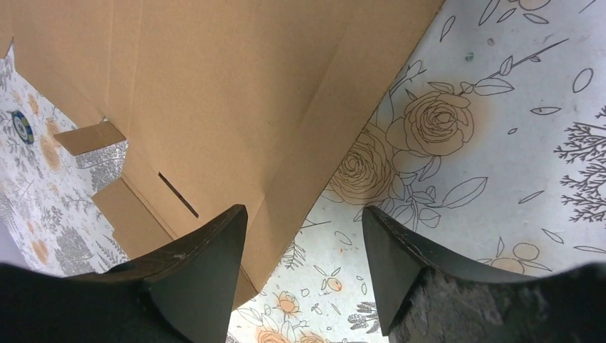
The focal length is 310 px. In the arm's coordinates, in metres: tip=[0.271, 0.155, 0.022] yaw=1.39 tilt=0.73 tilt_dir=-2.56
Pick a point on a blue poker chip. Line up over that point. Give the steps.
Blue poker chip: pixel (19, 121)
Where the gripper would land: (323, 198)
Gap right in the image ≈ -0.400 m
Gap up in the image ≈ 0.004 m
Image right, in the arm's axes = (cos(yaw), sin(yaw)) = (cos(1.39), sin(1.39)) = (0.180, 0.984)
Image up, in the arm's axes = (-sin(yaw), cos(yaw)) = (-0.984, 0.180)
Move = gap right * image right + gap up * image up = -0.400 * (0.180, 0.984) + 0.004 * (-0.984, 0.180) = (-0.076, -0.393) m
Goal = tip + move = (0.271, 0.155) + (-0.076, -0.393) = (0.195, -0.238) m
Length of the move = sqrt((-0.076)^2 + (-0.393)^2) = 0.400 m
Already lined up (within 0.02 m)? 0.400 >= 0.02, so no
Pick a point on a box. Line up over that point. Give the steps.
Box: pixel (236, 85)
Where the gripper would land: (323, 198)
Gap right in the image ≈ -0.054 m
Gap up in the image ≈ 0.056 m
Image right, in the arm's axes = (cos(yaw), sin(yaw)) = (cos(1.39), sin(1.39)) = (0.180, 0.984)
Image up, in the arm's axes = (-sin(yaw), cos(yaw)) = (-0.984, 0.180)
Move = gap right * image right + gap up * image up = -0.054 * (0.180, 0.984) + 0.056 * (-0.984, 0.180) = (-0.065, -0.043) m
Goal = tip + move = (0.271, 0.155) + (-0.065, -0.043) = (0.206, 0.112) m
Length of the move = sqrt((-0.065)^2 + (-0.043)^2) = 0.078 m
Already lined up (within 0.02 m)? 0.078 >= 0.02, so no
